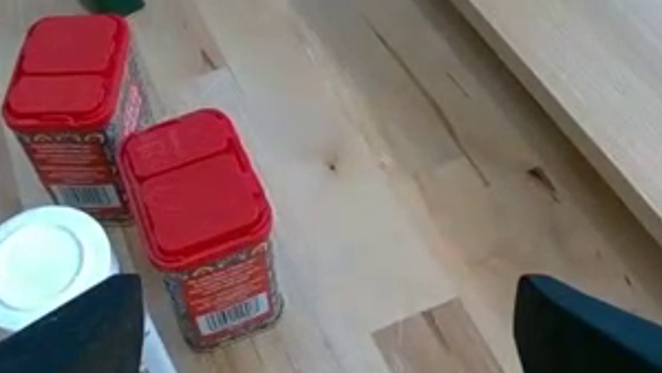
How much farther the point at (144, 270) is than the point at (29, 334) from the camera: 0.253 m.
The actual distance between the point at (29, 334) and the point at (206, 5) is close to 0.386 m.
In camera coordinates, the point at (111, 102) has a depth of 0.290 m.
Compared with the point at (305, 343), the point at (513, 100) is farther from the lens by 0.081 m.
Of the point at (334, 155) and the point at (206, 5), the one with the larger depth is the point at (206, 5).
Measured point to point, the point at (111, 102) and the point at (305, 343) are 0.132 m apart.
The point at (334, 155) and the point at (513, 100) are 0.102 m apart.
